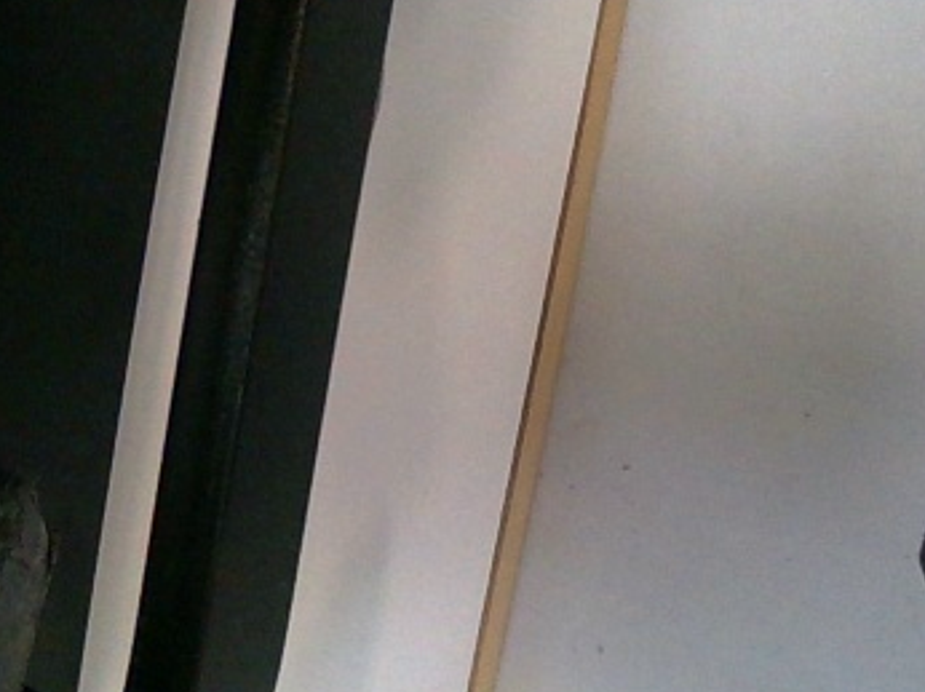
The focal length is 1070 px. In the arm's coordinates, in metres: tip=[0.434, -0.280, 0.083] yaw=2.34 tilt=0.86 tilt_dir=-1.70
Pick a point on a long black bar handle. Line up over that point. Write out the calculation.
Long black bar handle: at (241, 276)
Spot straight below the gripper: (809, 479)
Gap right in the image ~ -0.003 m
Gap up in the image ~ 0.018 m
Image right, in the arm's axes = (cos(yaw), sin(yaw)) = (cos(2.34), sin(2.34)) = (-0.696, 0.718)
Image up, in the arm's axes = (-sin(yaw), cos(yaw)) = (-0.718, -0.696)
Move = gap right * image right + gap up * image up = -0.003 * (-0.696, 0.718) + 0.018 * (-0.718, -0.696) = (-0.011, -0.015) m
Target = tip + move = (0.434, -0.280) + (-0.011, -0.015) = (0.423, -0.295) m
Distance to move = sqrt((-0.011)**2 + (-0.015)**2) = 0.019 m
Lined up already (within 0.02 m)? 0.019 < 0.02, so yes
